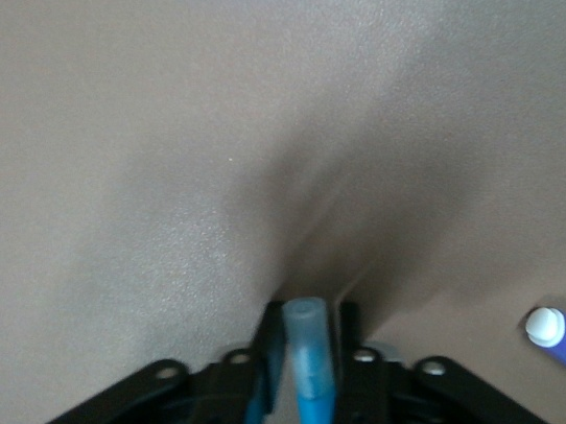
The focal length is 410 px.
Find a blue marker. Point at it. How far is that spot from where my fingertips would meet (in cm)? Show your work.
Where the fingertips would meet: pixel (309, 324), depth ≈ 16.4 cm
Blue marker: pixel (305, 315), depth ≈ 13.8 cm
Ahead = object depth − fingertip depth = 13.8 − 16.4 = -2.6 cm
Right of the fingertips ≈ 0.0 cm
Down from the fingertips ≈ -1.2 cm
Total distance = √(ahead² + right² + down²) = √((-2.6)² + 0.0² + (-1.2)²) = 2.9 cm
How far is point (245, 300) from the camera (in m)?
0.156
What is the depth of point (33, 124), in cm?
14.4
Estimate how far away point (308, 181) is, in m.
0.145
